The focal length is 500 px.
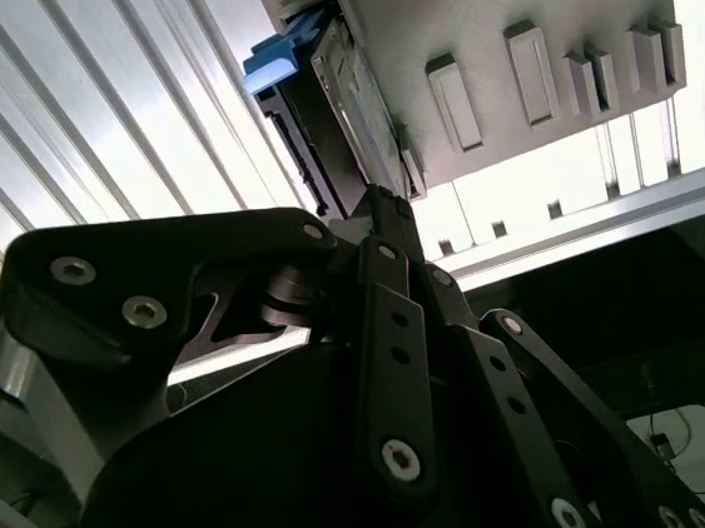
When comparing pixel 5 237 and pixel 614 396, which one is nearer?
pixel 5 237

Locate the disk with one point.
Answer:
(349, 93)

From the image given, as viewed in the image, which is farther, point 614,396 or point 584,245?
point 614,396

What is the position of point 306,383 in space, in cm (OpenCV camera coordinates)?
(-0.7, 1.9, 8.0)

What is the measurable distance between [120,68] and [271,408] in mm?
298

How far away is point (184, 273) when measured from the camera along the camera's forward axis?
8.6cm

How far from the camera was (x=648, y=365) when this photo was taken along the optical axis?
1.029 meters

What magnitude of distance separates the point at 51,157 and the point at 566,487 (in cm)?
36.8

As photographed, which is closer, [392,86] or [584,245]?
[392,86]

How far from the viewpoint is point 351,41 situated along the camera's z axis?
252 millimetres

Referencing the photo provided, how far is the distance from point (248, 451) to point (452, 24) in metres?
0.272

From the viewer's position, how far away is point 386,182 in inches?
7.88

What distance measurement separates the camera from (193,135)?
323mm

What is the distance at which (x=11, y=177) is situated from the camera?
0.341m

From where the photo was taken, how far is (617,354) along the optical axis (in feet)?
3.434

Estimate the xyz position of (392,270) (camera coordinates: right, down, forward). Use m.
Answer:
(0.009, 0.002, 0.113)

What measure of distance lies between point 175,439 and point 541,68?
0.284 meters

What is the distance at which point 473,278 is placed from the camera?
0.379 metres
